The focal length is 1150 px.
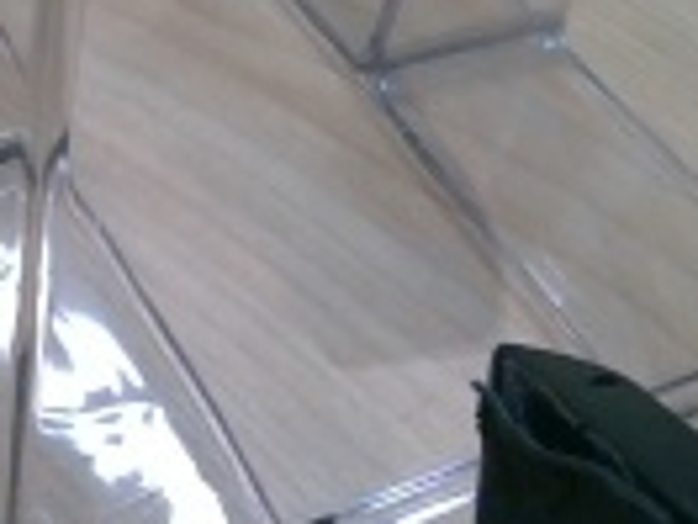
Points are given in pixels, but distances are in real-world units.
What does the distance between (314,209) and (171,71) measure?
3.6 cm

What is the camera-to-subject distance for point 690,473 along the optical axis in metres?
0.080

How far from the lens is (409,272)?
176mm

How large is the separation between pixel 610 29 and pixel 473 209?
0.062m

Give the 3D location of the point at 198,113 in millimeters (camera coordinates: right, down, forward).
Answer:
(-25, -24, 188)

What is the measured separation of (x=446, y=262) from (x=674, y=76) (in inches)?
2.79

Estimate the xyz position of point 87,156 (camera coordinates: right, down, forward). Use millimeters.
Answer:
(-41, -16, 175)

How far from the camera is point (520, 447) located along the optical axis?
0.092 metres

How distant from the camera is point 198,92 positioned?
0.191 metres

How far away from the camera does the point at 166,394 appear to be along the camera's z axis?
0.150 meters

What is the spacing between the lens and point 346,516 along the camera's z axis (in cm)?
14.5

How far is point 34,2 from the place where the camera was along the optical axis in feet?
0.633

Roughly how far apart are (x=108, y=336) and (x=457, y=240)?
0.058 metres

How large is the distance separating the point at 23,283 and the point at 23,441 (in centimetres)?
2.9

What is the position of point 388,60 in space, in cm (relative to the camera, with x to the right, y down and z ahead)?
(0.6, -3.5, 20.9)

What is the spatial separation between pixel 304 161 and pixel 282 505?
6.3 cm

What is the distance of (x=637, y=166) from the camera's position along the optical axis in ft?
0.676

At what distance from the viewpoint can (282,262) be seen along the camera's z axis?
0.561 ft
